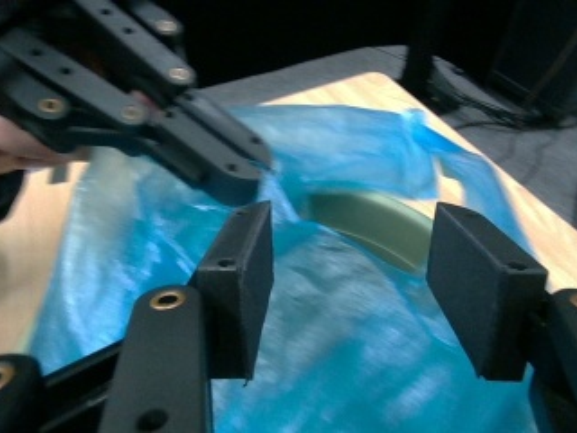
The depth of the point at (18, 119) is 0.134 metres.
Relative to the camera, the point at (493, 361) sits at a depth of 0.074 metres.
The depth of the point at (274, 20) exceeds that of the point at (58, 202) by 0.881 metres.
